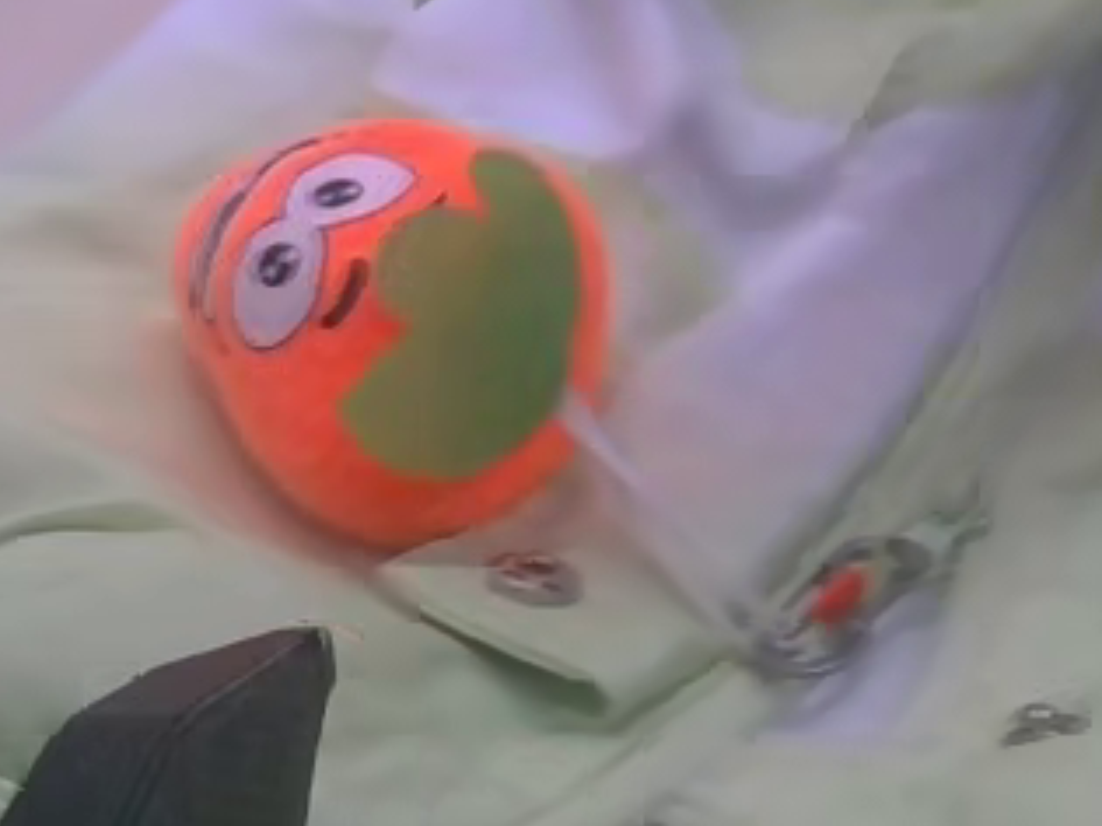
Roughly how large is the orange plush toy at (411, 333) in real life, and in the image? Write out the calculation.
Physical span ≈ 6.4 cm
Endpoints: (330, 130), (486, 520)
Span in pixels = sqrt((486 - 330)^2 + (520 - 130)^2) = 420 px
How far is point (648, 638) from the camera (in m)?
0.179
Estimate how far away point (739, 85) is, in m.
0.265
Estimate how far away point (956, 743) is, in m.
0.154
